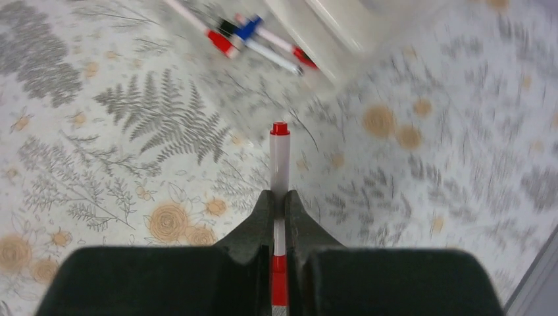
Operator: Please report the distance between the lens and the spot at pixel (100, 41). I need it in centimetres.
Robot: 32.1cm
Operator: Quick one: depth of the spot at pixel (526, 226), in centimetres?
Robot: 33.4cm
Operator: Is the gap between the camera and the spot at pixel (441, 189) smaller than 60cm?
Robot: Yes
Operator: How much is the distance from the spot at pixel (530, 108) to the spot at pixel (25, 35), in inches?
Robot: 23.4in
